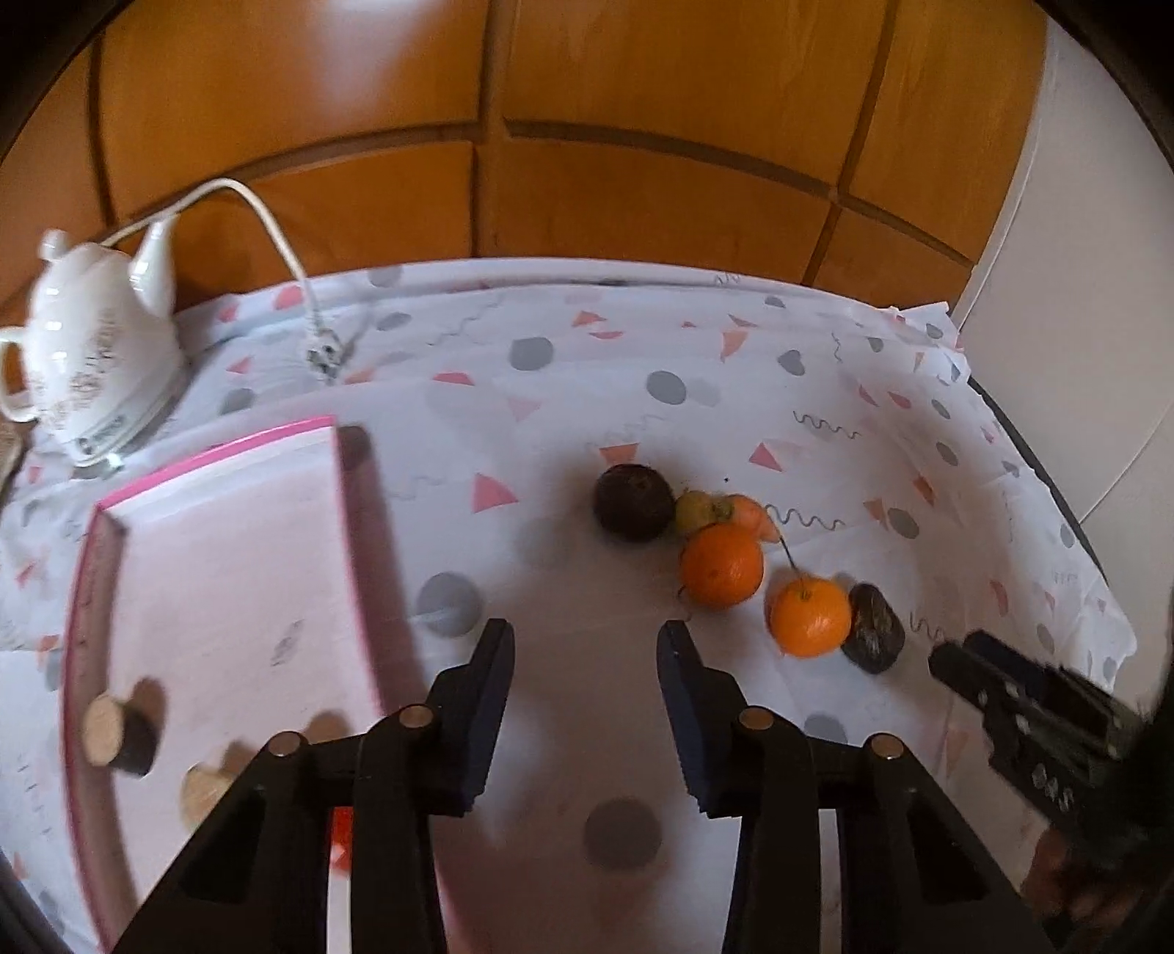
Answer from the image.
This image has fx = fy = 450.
(1) Pulling the pink-rimmed tray at (213, 607) to centre it in the picture: is the trailing edge its left or right side?
[A] right
[B] left
Solution: B
(2) Gust hitting the pink-rimmed tray at (213, 607) on its centre-facing side: would it move left or right in the photo?
[A] left
[B] right
Solution: A
